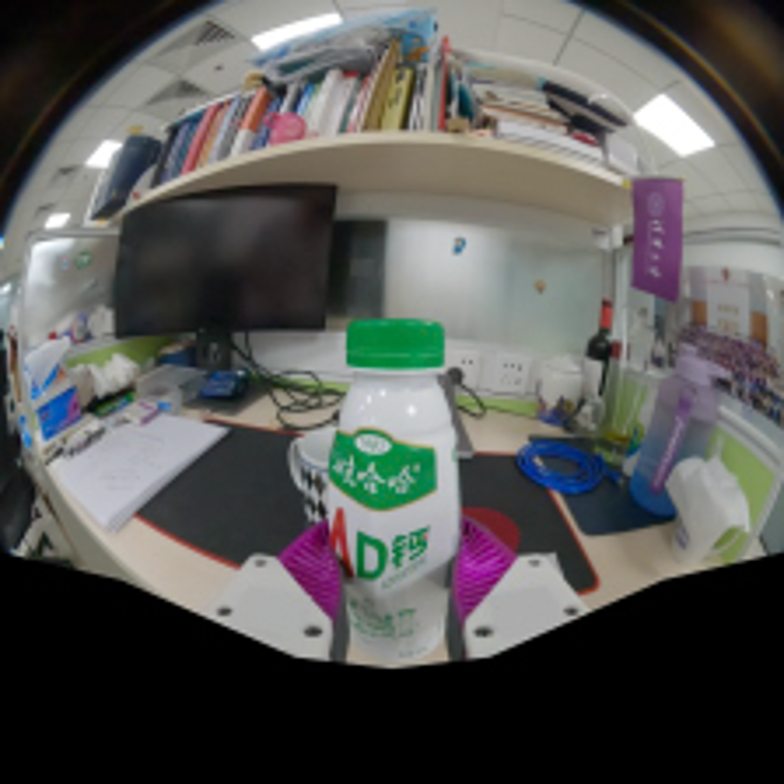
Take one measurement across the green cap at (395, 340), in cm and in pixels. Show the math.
Actual span ≈ 1.6 cm
Edge pixels: (395, 320), (395, 369)
Span in the image = 369 - 320 = 49 px
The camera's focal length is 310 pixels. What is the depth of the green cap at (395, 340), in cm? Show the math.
Depth = focal length · actual span / span in the image = 310 · 1.6 / 49 = 10.1 cm
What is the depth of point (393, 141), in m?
0.346
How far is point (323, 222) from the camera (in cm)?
56.1
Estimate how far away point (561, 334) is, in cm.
65.0
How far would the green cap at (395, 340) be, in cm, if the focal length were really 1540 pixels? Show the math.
Depth = focal length · actual span / span in the image = 1540 · 1.6 / 49 = 50.3 cm
